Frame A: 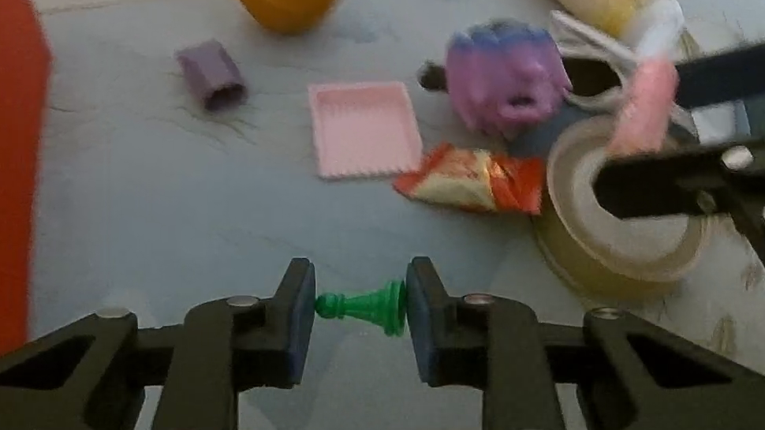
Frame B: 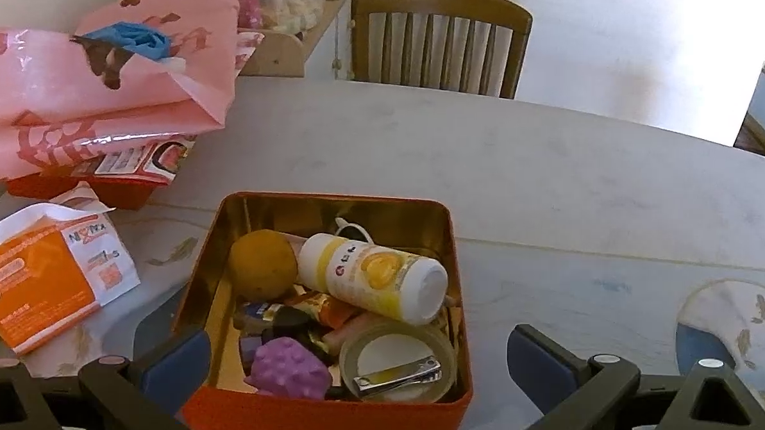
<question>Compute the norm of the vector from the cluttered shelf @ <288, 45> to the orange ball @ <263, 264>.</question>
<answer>44.5 centimetres</answer>
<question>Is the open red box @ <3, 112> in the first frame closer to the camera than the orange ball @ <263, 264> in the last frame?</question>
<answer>yes</answer>
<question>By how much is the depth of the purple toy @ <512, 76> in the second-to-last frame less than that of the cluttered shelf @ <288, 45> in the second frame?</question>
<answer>45.0 centimetres</answer>
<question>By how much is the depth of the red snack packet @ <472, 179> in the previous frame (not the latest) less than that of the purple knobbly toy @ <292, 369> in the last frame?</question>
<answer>5.3 centimetres</answer>
